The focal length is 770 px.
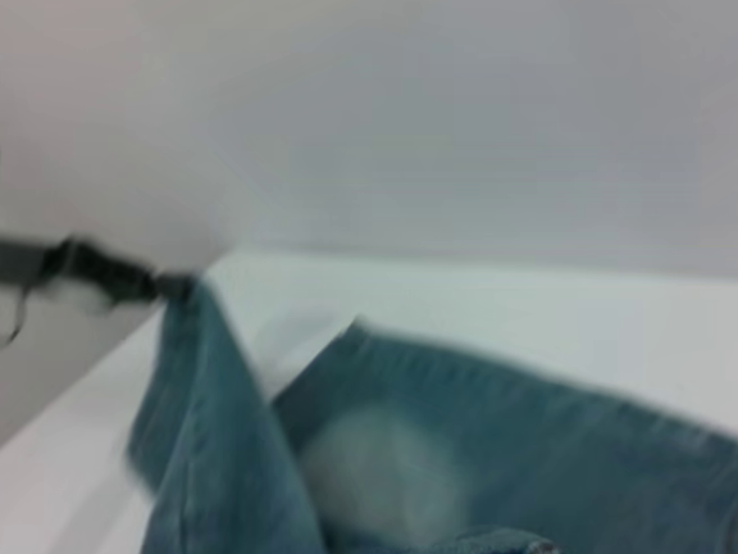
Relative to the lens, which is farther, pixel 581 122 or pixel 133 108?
pixel 133 108

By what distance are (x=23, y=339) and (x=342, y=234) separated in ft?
2.14

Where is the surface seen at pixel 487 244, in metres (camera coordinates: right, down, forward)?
(0.088, -0.024, 0.571)

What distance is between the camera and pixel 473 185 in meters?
0.53

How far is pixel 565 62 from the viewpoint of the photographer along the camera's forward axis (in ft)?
1.37

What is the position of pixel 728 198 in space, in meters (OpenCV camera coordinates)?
(0.192, -0.042, 0.415)

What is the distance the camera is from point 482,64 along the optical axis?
1.485 ft

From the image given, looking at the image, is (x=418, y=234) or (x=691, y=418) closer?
(x=691, y=418)

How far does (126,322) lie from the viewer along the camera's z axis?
1.22 meters

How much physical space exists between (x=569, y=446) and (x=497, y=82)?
211 millimetres

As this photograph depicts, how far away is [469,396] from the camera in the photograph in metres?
0.49

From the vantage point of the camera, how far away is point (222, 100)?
2.088ft

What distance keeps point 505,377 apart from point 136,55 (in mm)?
415

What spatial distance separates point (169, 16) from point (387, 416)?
0.34 metres

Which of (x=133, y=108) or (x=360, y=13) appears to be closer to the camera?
(x=360, y=13)

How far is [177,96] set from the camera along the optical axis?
0.67m

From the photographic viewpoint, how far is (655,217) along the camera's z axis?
0.45 metres

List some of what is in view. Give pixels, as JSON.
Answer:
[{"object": "lifted leg", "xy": [205, 419]}]
